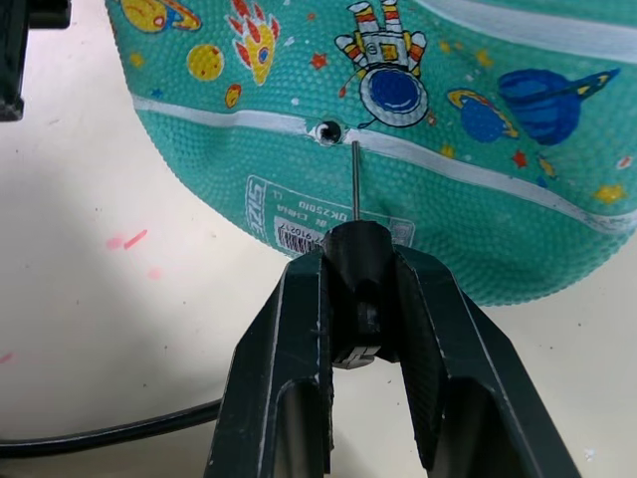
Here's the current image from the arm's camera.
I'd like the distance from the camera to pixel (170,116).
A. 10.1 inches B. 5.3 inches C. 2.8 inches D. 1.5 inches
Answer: B
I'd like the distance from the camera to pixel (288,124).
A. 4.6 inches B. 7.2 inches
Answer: A
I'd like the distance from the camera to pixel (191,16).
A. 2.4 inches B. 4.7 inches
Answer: B
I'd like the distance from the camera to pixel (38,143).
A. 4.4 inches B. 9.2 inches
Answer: B
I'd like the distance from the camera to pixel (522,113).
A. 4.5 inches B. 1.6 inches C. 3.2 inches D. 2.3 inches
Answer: C
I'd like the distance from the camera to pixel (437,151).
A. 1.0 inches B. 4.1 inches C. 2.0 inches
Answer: B
